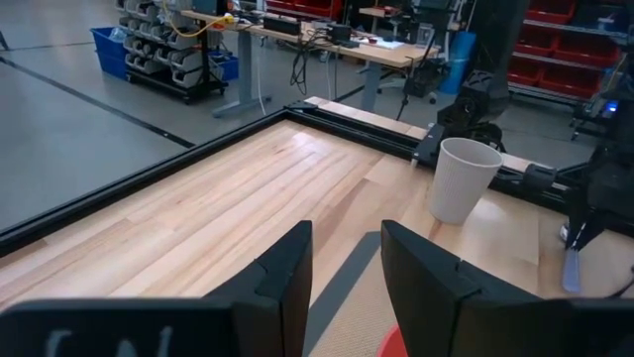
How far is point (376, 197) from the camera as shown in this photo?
0.52 meters

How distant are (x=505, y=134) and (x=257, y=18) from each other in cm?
256.4

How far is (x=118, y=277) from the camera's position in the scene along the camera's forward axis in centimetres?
34.1

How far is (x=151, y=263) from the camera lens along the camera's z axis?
1.183 feet

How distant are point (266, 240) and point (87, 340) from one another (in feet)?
1.26

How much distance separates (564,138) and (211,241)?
3935mm

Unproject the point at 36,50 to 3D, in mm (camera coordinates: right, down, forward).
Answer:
(-3347, -1553, 3753)

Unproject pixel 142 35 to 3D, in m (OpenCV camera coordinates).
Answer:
(-1.555, -1.282, 2.783)

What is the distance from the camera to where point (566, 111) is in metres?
4.01

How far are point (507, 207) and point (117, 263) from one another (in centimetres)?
57.2

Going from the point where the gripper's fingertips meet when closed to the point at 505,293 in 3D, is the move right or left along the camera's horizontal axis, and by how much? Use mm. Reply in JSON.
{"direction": "right", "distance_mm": 24}

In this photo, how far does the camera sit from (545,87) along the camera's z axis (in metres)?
3.79

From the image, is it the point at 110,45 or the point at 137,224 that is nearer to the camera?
the point at 137,224

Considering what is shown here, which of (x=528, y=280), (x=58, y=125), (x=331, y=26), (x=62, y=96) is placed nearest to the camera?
(x=528, y=280)

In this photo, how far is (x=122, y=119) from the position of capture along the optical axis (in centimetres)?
256.3

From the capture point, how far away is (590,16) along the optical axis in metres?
3.38

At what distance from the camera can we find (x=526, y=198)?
556 millimetres

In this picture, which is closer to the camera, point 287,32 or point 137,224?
point 137,224

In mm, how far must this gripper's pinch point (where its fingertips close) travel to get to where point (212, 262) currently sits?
304

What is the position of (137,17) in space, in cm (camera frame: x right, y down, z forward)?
(-156.3, -140.7, 272.1)

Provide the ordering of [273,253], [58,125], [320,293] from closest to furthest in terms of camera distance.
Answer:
[273,253], [320,293], [58,125]

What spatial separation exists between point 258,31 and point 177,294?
2151mm

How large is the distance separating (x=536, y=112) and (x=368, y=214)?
4.34 metres

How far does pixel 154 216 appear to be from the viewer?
1.394ft

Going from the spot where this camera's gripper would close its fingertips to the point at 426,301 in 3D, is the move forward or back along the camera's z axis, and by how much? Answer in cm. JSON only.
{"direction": "back", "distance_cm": 3.9}

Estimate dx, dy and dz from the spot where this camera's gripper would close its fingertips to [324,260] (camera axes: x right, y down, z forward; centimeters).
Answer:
(-0.4, 7.7, 28.3)

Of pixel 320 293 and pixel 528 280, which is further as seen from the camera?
pixel 528 280
